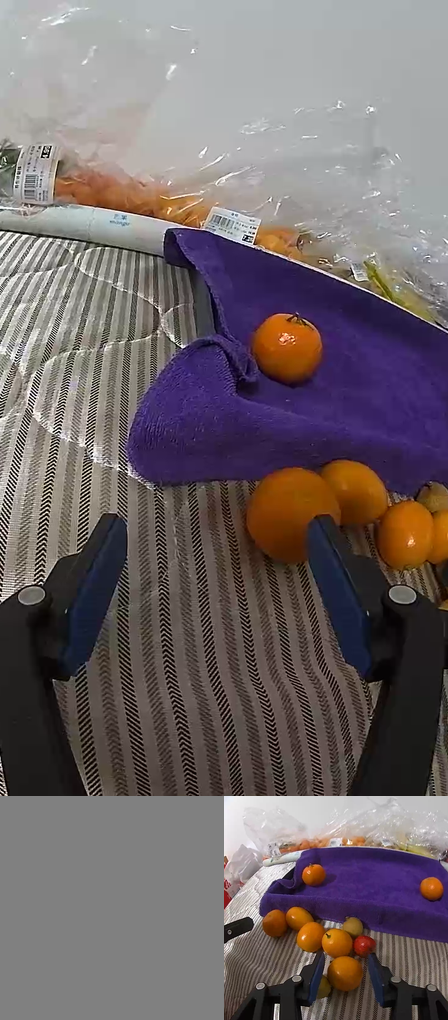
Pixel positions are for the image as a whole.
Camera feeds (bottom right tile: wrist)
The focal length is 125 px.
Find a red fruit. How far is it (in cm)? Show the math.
Location: (364, 946)
Opposite edges: (358, 955), (370, 937)
Size in the image = sqrt((370 - 358)**2 + (955 - 937)**2) = 22 px
Actual size ~ 2.3 cm
Distance from the camera = focal length * actual size / size in the image = 125 * 2.3 / 22 = 13.1 cm
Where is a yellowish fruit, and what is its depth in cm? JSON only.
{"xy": [353, 927], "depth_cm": 14.1}
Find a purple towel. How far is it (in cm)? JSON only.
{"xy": [374, 891], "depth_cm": 20.0}
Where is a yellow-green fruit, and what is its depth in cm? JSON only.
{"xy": [323, 987], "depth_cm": 10.2}
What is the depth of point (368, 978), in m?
0.121
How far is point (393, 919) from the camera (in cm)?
13.8
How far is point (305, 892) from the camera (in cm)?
21.7
